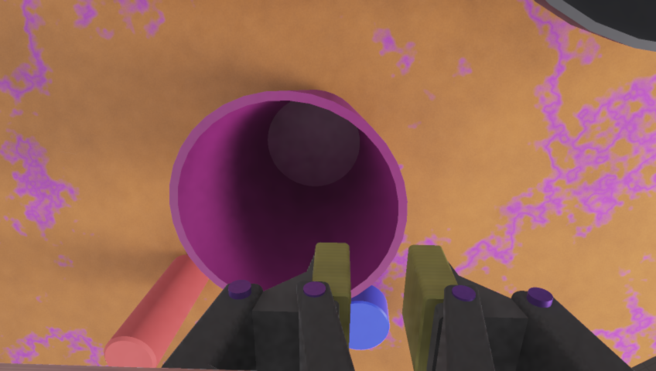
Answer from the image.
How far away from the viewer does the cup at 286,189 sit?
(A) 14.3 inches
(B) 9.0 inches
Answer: B
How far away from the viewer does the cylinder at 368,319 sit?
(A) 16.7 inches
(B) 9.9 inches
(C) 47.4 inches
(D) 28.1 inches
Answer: B
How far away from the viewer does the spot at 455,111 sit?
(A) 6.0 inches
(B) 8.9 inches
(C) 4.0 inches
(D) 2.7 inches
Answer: B
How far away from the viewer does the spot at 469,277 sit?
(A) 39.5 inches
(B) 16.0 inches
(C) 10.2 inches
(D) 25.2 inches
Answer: C
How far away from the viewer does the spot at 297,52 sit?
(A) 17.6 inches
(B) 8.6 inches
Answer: B
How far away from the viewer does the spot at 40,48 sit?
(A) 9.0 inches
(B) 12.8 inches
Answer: A
